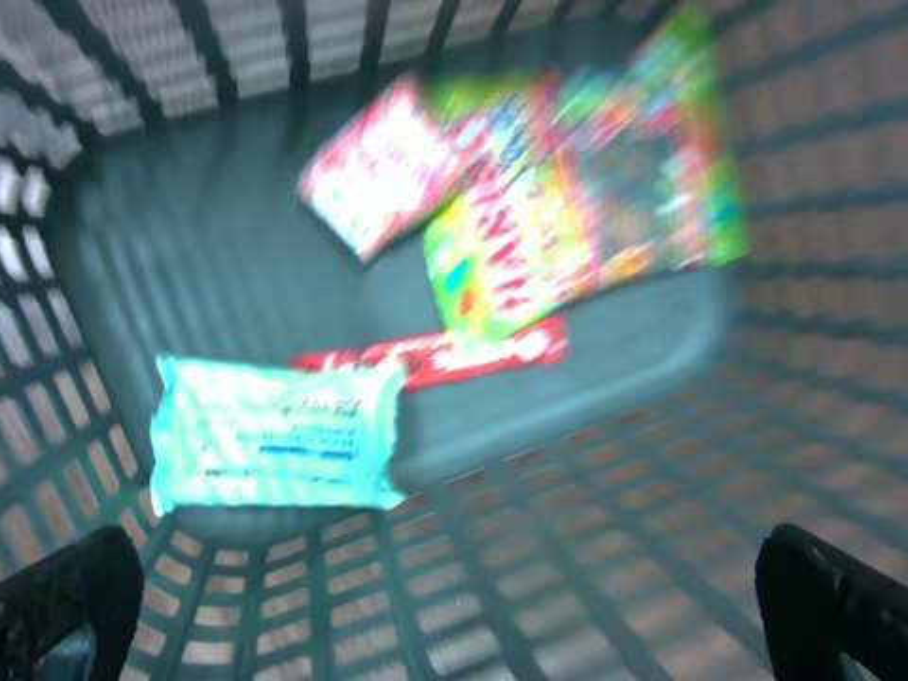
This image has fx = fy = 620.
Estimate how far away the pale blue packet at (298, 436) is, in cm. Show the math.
Physical span ≈ 12.6 cm
Opposite edges: (150, 434), (396, 438)
Span in pixels = √((396 - 150)² + (438 - 434)²) = 246 px
Depth = focal length · physical span / span in pixels = 620 · 12.6 / 246 = 31.8 cm
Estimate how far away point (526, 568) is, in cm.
26.3
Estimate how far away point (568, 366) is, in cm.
35.9
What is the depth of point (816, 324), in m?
0.307
